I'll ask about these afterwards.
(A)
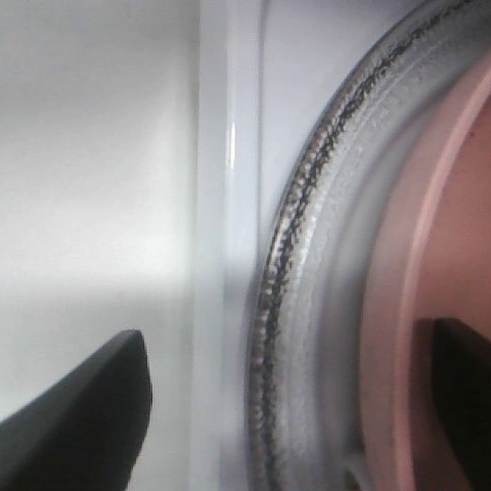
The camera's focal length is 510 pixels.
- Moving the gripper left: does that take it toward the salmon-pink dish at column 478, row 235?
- no
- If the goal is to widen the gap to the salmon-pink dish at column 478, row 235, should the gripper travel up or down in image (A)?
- down
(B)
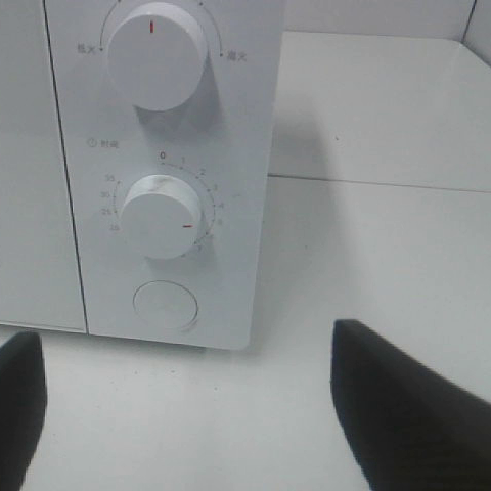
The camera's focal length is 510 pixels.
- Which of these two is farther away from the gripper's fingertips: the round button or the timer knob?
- the round button
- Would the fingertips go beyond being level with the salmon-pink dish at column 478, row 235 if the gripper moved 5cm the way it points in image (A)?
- yes
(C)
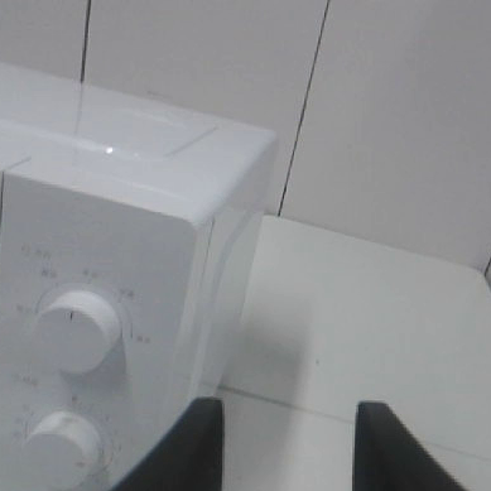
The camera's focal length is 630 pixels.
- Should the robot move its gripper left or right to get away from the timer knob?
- right
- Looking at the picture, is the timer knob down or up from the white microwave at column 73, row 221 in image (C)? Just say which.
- down
